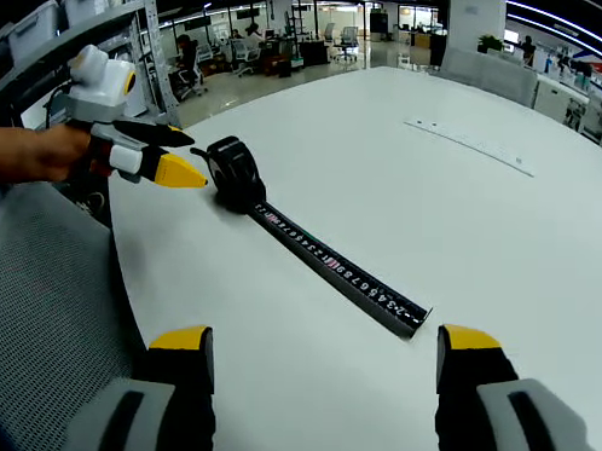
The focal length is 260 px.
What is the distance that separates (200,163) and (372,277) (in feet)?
1.24

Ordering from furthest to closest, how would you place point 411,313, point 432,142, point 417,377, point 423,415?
point 432,142
point 411,313
point 417,377
point 423,415

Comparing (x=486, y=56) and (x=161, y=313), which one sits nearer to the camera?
(x=161, y=313)

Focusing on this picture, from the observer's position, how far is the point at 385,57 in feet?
13.81

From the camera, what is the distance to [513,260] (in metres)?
0.21

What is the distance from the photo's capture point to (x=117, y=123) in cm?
22.0

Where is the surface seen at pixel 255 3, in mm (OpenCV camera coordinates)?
(-1291, -5328, 4387)

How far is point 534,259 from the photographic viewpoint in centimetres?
20.7

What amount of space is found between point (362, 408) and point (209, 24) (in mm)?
6818

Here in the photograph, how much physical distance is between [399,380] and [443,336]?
12.0cm

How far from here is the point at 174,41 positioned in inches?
162.88

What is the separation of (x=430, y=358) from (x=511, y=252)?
0.552ft

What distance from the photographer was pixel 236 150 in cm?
29.3

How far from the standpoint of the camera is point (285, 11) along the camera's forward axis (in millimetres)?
4259

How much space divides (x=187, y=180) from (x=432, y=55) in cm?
577.3

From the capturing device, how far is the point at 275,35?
4.16 m

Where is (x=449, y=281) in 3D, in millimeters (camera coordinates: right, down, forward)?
(144, 57, 218)

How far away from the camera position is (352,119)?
0.51 meters

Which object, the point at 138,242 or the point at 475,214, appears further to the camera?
the point at 138,242

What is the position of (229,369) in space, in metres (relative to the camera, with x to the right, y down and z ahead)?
(-0.064, 0.122, 0.188)

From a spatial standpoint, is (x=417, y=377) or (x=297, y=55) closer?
(x=417, y=377)

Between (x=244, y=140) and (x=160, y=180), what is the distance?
0.30 meters

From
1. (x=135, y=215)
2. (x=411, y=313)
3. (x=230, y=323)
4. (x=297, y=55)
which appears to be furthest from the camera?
(x=297, y=55)
